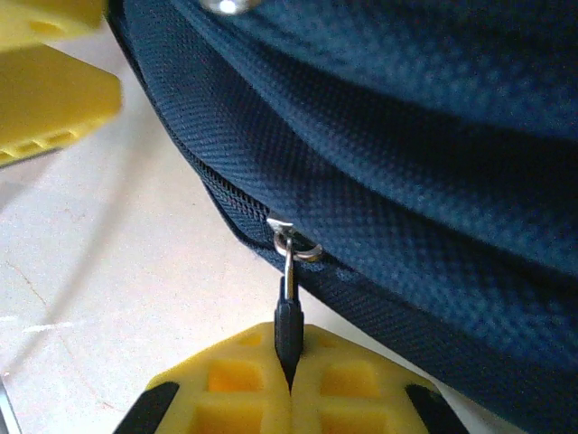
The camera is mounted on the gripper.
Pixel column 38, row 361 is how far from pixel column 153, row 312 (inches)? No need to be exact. 4
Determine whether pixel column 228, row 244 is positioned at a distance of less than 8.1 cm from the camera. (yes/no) No
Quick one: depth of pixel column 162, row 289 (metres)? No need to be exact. 0.14
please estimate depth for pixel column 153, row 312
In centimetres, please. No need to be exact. 14
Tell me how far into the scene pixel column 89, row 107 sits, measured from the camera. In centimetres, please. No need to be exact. 14
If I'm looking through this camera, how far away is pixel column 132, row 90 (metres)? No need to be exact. 0.18
